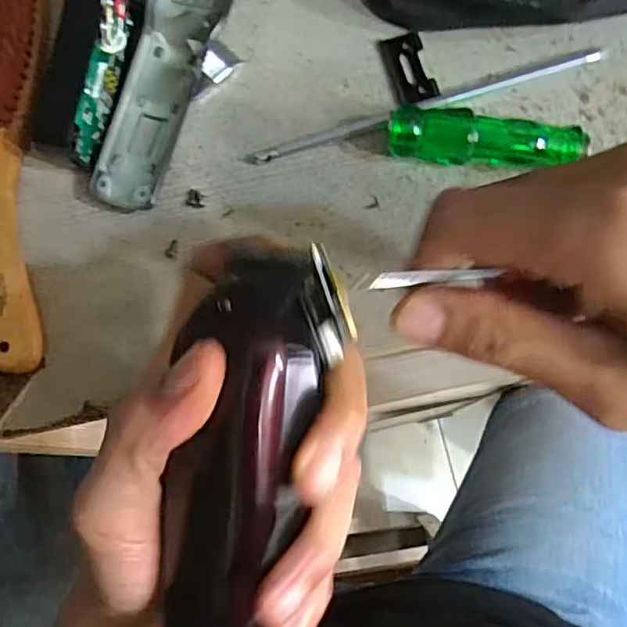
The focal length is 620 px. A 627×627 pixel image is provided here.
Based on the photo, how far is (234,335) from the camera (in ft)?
0.603

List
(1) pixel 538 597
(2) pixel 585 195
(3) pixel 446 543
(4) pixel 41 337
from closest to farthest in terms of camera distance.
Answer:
(2) pixel 585 195
(4) pixel 41 337
(1) pixel 538 597
(3) pixel 446 543

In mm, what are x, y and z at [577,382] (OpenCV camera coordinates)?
(75, 20, 175)

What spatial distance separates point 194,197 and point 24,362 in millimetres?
112

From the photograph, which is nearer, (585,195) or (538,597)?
(585,195)

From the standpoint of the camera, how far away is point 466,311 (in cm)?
18.5

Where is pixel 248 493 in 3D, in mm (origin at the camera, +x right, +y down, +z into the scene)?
(-19, 54, 184)

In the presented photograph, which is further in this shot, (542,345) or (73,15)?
(73,15)

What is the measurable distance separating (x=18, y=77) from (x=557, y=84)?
27.5 cm

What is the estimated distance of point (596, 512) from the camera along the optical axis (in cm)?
59.0

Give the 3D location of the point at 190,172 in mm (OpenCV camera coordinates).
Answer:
(-63, -72, 314)

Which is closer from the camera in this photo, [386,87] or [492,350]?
[492,350]

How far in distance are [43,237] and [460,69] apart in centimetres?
23.1

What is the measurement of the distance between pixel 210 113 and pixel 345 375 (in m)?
0.186

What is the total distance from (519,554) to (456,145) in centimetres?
41.8

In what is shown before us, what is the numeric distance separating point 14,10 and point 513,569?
0.560 meters

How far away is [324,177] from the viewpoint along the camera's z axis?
1.025 ft

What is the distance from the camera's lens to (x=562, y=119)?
0.317 metres

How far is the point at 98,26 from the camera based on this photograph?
29.7 centimetres

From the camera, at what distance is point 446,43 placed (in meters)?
0.326

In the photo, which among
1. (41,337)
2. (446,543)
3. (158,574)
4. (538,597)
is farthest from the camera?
(446,543)

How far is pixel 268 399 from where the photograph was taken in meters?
0.184

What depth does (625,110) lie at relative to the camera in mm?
316
